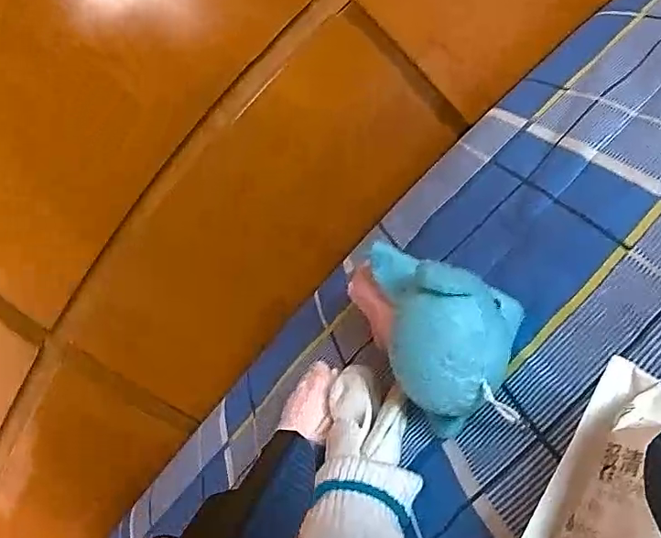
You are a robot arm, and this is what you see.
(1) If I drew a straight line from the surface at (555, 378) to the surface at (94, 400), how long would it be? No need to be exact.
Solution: My estimate is 17 inches.
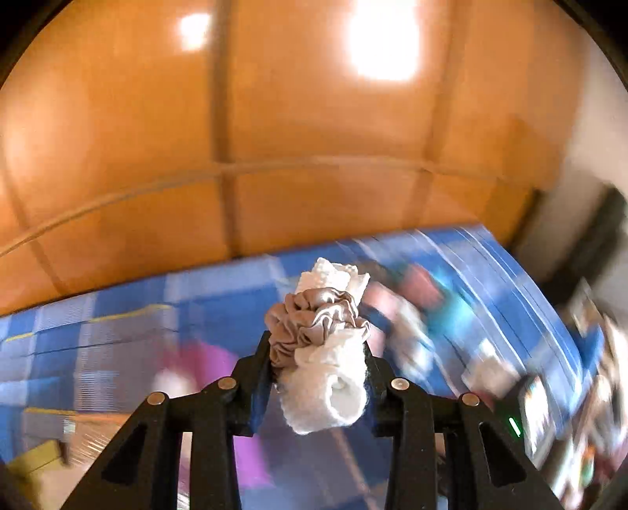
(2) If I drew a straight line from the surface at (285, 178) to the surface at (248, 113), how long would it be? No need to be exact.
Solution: My estimate is 5 inches.
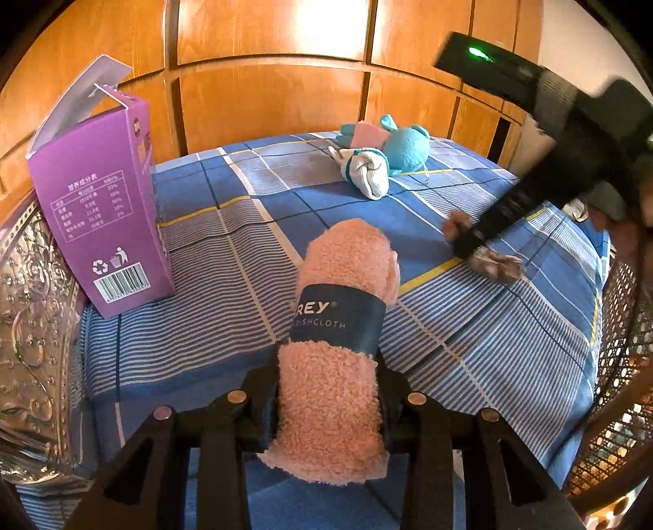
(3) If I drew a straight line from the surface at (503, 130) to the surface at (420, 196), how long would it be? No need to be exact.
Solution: My estimate is 39 inches.
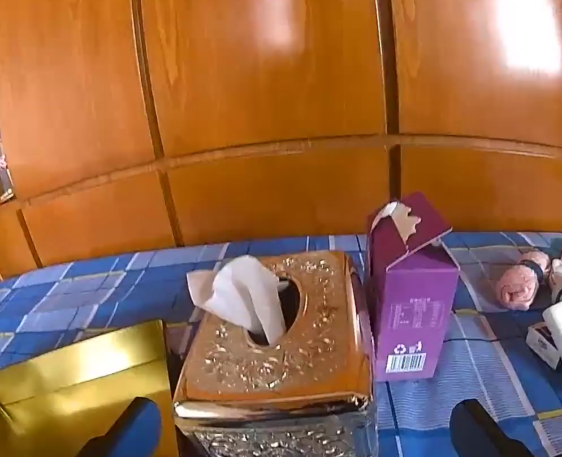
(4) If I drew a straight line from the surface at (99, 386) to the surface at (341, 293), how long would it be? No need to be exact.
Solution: My estimate is 11 inches.
